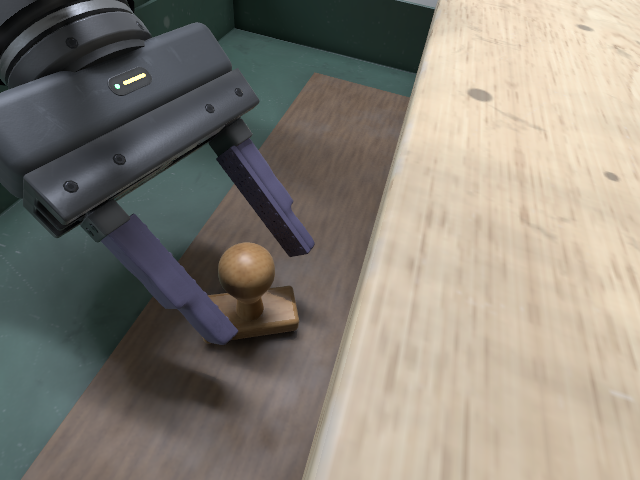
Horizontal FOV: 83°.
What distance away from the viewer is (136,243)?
15.6cm

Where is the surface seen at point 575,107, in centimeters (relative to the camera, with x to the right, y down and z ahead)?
(13.0, -6.7, 18.2)

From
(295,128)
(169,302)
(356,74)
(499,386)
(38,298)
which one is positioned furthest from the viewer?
(356,74)

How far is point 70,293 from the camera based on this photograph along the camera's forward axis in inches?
9.91

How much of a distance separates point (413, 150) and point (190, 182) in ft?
0.812

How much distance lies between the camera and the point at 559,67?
0.212 metres

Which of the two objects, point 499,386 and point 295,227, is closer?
point 499,386

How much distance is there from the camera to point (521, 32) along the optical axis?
0.242 m

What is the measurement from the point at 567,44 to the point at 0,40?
305 millimetres

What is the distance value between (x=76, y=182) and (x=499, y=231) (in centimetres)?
15.3

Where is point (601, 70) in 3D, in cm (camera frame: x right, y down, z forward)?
(17.0, -10.2, 21.6)

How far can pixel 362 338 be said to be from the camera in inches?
3.56

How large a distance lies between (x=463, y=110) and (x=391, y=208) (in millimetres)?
80

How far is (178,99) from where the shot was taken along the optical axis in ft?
0.538

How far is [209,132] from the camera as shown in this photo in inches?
6.77

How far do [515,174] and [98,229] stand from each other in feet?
0.557

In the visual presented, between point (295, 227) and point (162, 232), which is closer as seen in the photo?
point (295, 227)

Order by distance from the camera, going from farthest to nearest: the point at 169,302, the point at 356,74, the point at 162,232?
the point at 356,74 > the point at 162,232 > the point at 169,302

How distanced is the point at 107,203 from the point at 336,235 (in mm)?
188

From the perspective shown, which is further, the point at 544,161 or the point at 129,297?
the point at 129,297

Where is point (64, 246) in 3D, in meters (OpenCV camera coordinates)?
(-0.196, 0.005, 0.275)

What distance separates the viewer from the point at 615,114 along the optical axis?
182mm

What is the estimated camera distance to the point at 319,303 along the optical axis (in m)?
0.264
